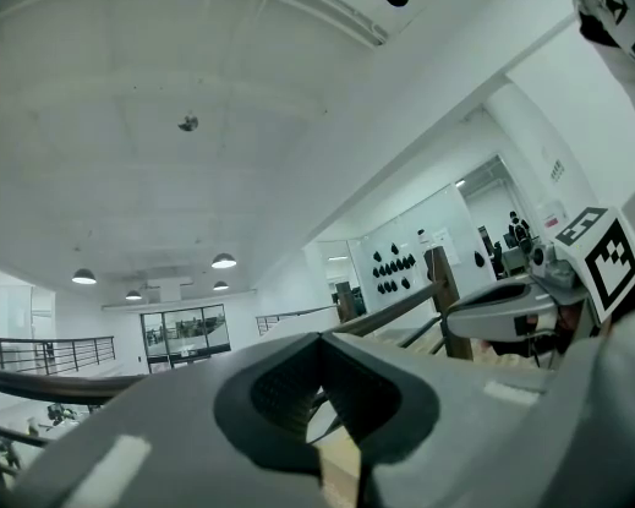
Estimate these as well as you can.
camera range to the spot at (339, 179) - 213 cm
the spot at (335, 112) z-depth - 203 cm
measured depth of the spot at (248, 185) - 325 cm
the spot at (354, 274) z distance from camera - 453 cm
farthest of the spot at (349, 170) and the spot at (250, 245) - the spot at (250, 245)
